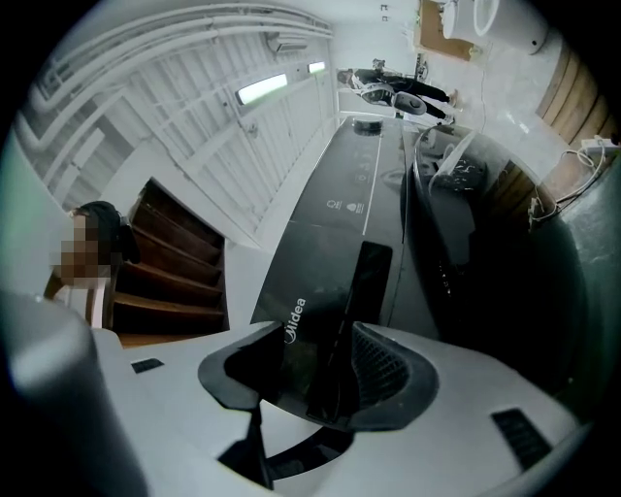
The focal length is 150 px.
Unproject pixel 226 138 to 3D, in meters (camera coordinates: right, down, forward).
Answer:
(-1.084, -1.378, 1.412)

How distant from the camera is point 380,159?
7.51 inches

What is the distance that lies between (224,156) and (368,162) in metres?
2.30

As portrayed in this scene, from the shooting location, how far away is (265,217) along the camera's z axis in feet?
9.78

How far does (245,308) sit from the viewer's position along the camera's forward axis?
5.370 ft

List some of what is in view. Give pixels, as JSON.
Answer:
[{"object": "dark washing-machine panel", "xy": [334, 210]}]

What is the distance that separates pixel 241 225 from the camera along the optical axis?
2.11 meters

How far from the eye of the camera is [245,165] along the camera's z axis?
82.67 inches

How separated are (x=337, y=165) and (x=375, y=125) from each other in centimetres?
15.6

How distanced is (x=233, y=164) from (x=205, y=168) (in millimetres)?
494

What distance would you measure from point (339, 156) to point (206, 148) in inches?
78.32

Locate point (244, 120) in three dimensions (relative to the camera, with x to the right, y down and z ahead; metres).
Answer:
(-0.926, -1.707, 1.475)

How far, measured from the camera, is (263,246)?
9.999ft

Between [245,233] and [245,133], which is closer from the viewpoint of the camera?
[245,133]

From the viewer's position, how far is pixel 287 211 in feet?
12.44

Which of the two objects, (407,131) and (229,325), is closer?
(407,131)

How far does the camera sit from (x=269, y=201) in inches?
118.75

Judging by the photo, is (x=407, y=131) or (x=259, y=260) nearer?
(x=407, y=131)
